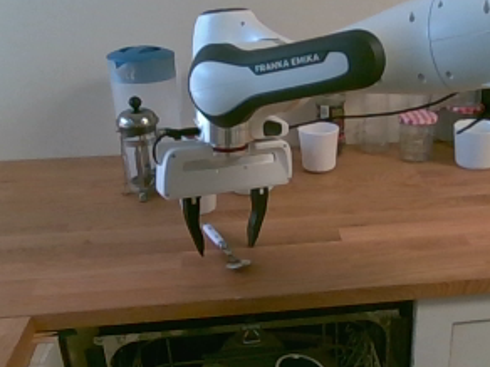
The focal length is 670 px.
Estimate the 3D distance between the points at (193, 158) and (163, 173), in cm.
4.6
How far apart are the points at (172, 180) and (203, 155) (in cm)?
5.6
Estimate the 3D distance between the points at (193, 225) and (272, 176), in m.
0.137
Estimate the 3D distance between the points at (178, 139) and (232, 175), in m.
0.092
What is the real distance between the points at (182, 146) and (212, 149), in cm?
4.3
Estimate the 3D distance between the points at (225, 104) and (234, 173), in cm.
20.4
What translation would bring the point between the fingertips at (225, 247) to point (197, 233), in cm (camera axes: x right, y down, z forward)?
-3.4, -2.1, -4.5
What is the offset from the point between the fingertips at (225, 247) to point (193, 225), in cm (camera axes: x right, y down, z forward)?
-3.8, -3.4, -5.3
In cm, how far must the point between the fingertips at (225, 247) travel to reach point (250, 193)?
9.2
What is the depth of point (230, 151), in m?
0.937
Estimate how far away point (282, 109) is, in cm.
85.6
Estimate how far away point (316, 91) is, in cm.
72.5
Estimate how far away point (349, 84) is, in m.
0.708
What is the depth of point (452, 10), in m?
0.662
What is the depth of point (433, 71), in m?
0.693
